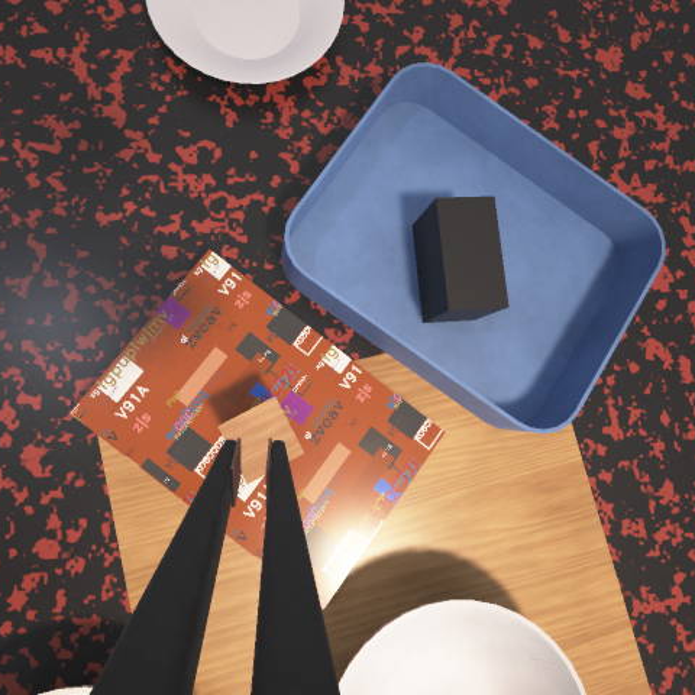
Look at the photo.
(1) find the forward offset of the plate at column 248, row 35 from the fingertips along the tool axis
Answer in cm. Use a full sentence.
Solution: The gripper's remaining advance to be level with the plate at column 248, row 35 is 28.9 cm.
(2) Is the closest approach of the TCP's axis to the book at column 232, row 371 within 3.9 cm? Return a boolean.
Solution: false
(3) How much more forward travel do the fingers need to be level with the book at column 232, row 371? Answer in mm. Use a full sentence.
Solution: The book at column 232, row 371 lies ahead of the gripper tips, along the gripper axis, by 162 mm.
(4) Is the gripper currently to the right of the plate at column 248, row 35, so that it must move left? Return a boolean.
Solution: true
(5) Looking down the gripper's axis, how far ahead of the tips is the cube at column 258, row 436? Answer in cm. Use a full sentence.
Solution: In the pointing direction, the distance still to close between the jaws and the cube at column 258, row 436 is 11.3 cm.
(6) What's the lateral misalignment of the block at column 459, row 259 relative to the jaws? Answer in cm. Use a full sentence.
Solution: Centering the tool tip on the block at column 459, row 259 calls for a sideways translation of 11.8 cm right.
